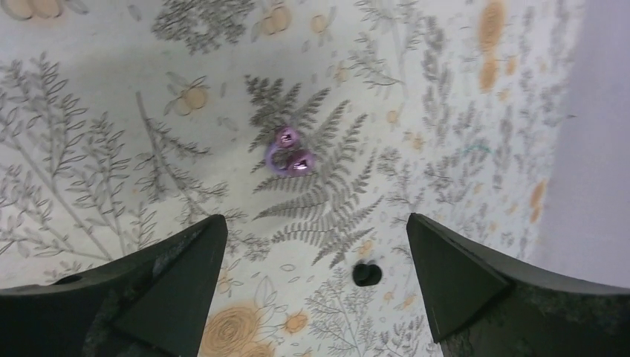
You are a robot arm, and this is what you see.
Measured from the camera, point (199,134) is 0.16 m away.
Measured from the camera, point (538,111) is 0.37 m away.
Measured from the camera, point (126,53) is 0.13 m away.
Measured from the camera, point (313,202) is 0.22 m away.
